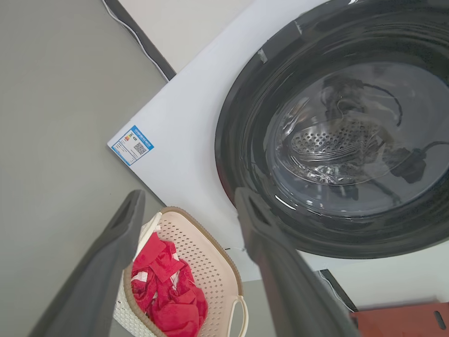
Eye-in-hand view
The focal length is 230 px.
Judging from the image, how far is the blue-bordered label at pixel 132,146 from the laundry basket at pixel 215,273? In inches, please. 14.8in
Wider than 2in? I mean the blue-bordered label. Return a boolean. True
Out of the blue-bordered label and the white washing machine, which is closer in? The white washing machine
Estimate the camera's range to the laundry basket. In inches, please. 22.0in
